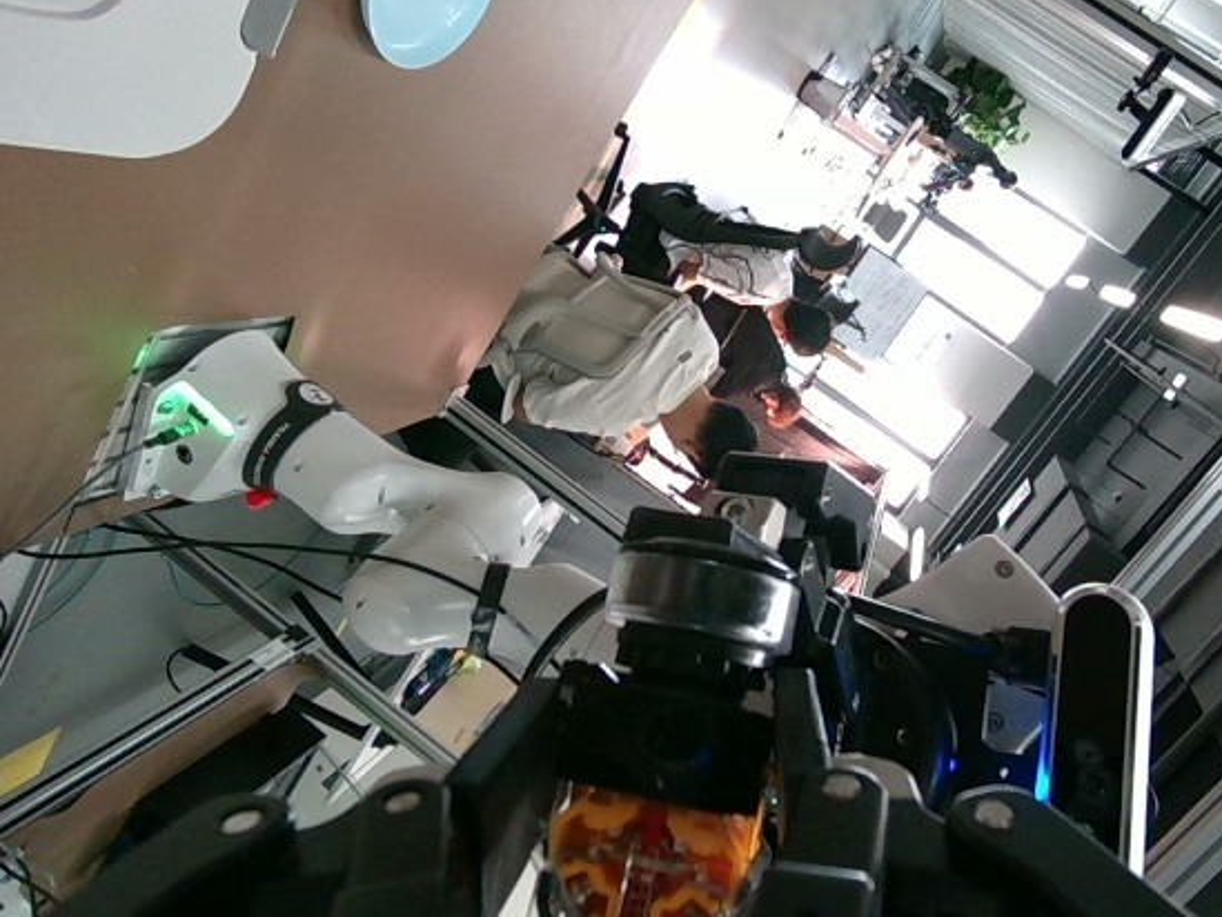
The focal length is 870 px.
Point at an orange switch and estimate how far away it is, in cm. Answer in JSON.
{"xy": [659, 844], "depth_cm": 14.6}
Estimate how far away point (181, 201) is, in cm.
76.9
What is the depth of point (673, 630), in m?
0.158
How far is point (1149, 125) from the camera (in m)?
1.261
